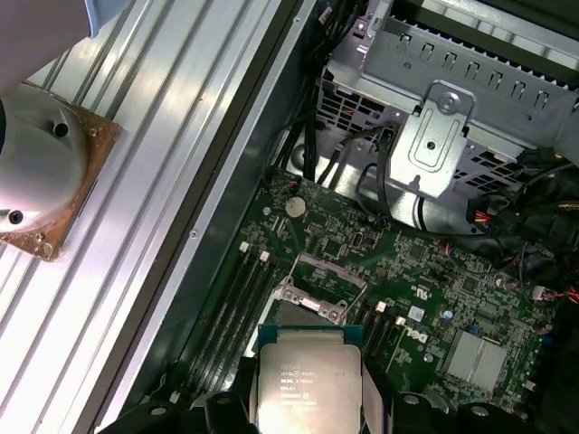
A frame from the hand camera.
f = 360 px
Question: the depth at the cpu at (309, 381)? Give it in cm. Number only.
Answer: 14.8

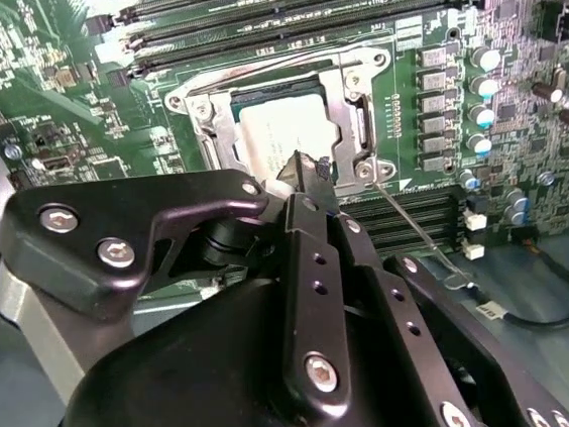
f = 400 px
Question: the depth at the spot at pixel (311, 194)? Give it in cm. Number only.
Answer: 13.1

